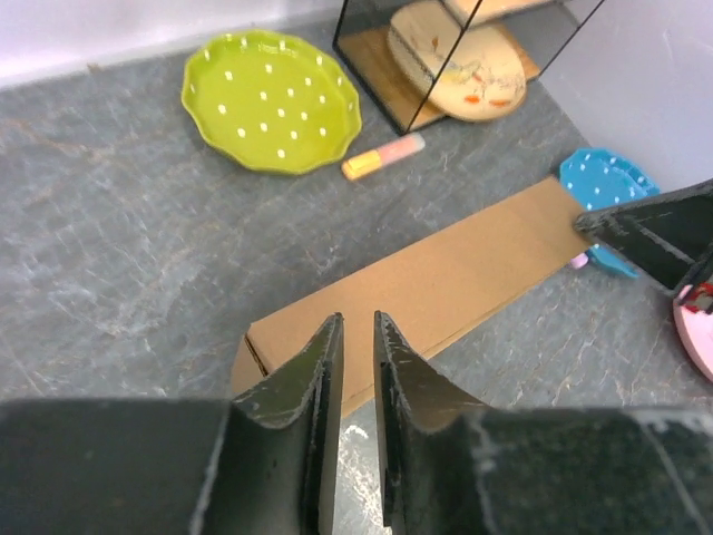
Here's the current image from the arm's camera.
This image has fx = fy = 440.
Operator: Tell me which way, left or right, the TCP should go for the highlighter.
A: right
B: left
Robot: A
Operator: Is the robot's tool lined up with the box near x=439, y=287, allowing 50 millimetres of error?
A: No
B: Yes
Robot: A
